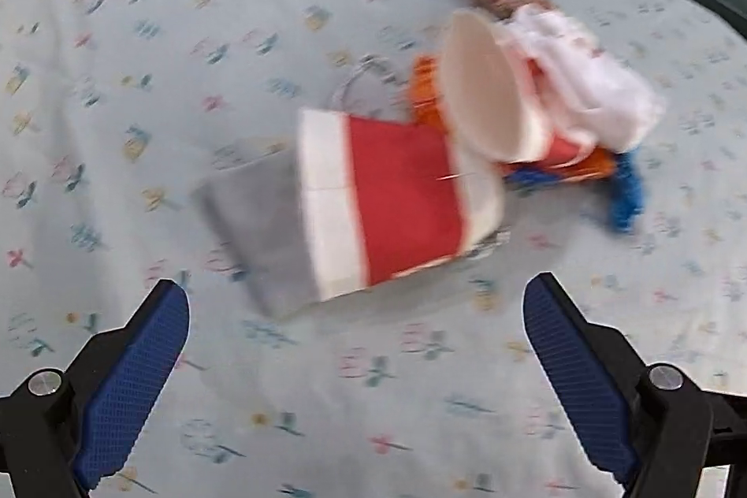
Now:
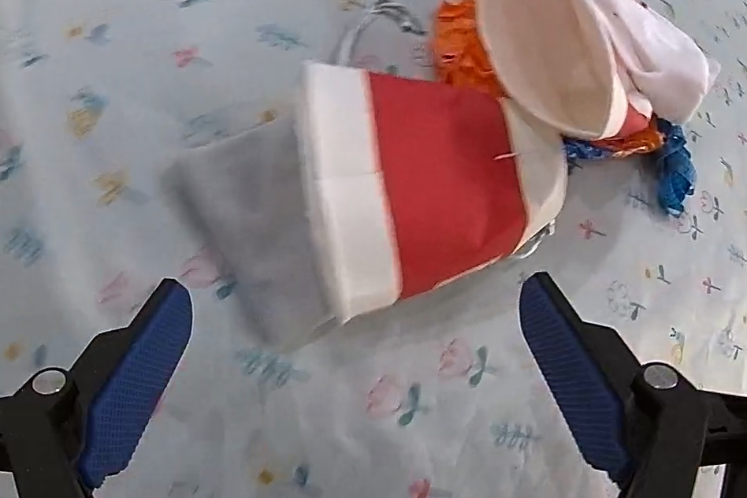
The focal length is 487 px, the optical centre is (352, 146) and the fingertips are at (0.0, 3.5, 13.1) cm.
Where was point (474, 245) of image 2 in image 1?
[424, 246]
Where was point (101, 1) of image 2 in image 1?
[146, 56]
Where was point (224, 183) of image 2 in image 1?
[240, 196]
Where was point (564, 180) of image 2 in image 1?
[502, 199]
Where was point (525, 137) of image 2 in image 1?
[464, 163]
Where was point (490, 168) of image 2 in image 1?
[435, 186]
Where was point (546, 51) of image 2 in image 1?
[481, 97]
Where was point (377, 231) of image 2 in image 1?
[349, 234]
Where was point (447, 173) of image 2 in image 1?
[403, 191]
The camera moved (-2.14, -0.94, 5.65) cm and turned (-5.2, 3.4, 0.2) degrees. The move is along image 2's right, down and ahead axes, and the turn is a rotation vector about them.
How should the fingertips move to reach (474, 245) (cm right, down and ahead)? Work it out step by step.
Same point in image 1: (424, 246)
Lens distortion: small
Corrected for the turn = (424, 246) rotated by (5.2, -3.4, -0.2) degrees = (394, 200)
Disparity in x = 394 - 474 = -80 px
Pixels from centre = 394 - 352 = 42 px
Depth = (focal length * move right - pixels from centre * move ahead) / disparity = (487 * (-2.14) - 42 * 5.65) / (-80) = (-1042.18 - 237.3) / (-80) = -1279.48 / (-80) = 16.0 cm
Right of the camera: about 4.2 cm
Down from the camera: about 3.4 cm
Offset = (right, down, depth) - fingertips = (4.2, 3.4, 16.0) - (0.0, 3.5, 13.1) = (4.2, -0.1, 2.9) cm
Would the fingertips close on that exact spot? no
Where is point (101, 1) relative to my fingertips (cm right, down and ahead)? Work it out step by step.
Same point in image 1: (146, 56)
Lens distortion: too large to triangulate
Depth by eye: about 19.4 cm
Right of the camera: about -11.5 cm
Down from the camera: about -6.6 cm
Offset = (right, down, depth) - fingertips = (-11.5, -6.6, 19.4) - (0.0, 3.5, 13.1) = (-11.5, -10.1, 6.3) cm
Would the fingertips close on that exact spot? no
